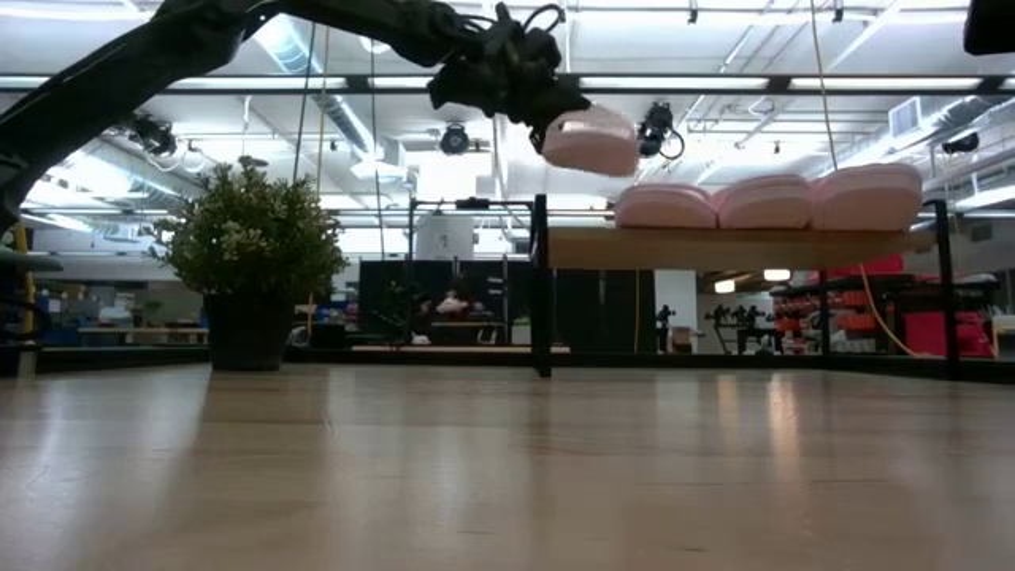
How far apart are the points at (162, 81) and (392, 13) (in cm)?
25.3
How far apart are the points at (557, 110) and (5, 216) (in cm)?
50.9
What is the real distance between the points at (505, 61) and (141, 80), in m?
0.345
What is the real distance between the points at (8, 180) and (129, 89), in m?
0.116
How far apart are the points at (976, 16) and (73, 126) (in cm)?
61.7
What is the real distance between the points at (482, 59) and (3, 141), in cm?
41.0
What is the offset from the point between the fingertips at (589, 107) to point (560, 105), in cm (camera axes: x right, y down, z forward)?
-3.2, -0.2, 0.1
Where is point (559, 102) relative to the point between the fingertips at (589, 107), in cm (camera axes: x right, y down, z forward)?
-3.4, -0.6, 0.2
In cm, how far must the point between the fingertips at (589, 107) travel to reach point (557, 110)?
3.6
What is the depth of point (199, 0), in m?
0.461
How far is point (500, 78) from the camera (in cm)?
55.9
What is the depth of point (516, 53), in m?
0.618
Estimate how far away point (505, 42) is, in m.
0.541
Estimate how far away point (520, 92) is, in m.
0.580
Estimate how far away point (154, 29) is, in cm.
45.5
